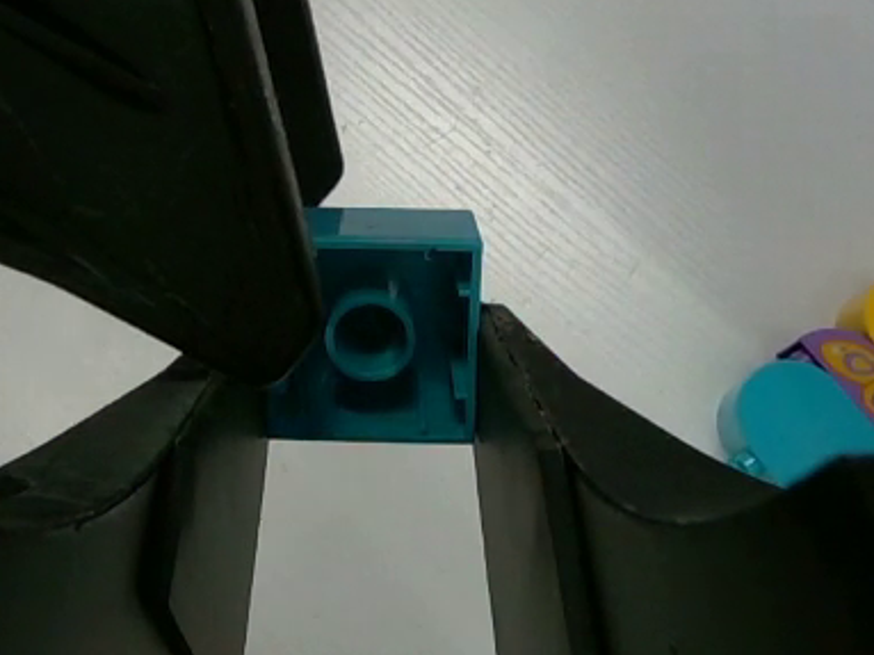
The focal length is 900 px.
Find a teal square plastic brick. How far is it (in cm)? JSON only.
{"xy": [389, 375], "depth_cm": 13.0}
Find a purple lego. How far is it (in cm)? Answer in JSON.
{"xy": [845, 357], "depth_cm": 30.7}
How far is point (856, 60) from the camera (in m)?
0.38
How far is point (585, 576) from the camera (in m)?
0.06
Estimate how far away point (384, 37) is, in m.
0.41
